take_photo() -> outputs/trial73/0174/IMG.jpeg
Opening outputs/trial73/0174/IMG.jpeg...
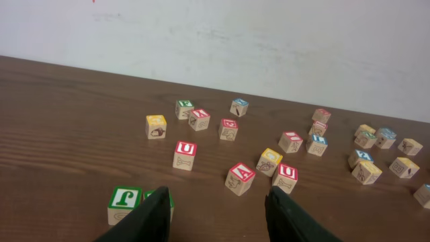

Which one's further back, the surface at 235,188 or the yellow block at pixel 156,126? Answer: The yellow block at pixel 156,126
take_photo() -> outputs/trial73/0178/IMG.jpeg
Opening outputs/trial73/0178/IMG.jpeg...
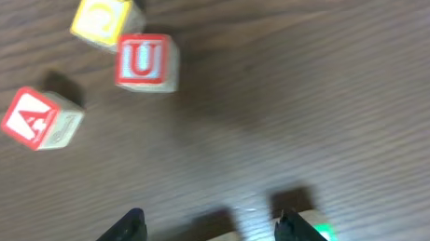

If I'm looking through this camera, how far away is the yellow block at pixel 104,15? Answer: 17.9 cm
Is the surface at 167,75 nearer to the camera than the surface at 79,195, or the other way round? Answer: The surface at 167,75
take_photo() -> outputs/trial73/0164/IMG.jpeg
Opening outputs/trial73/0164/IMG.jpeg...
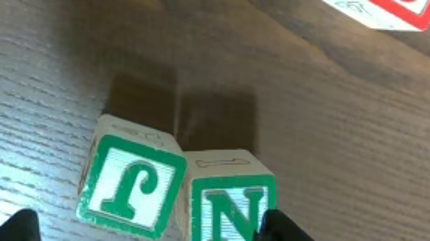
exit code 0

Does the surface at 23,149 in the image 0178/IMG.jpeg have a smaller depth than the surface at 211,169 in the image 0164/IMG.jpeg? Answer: No
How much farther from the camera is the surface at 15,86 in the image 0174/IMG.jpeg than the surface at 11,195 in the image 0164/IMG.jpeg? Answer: 25.1 cm
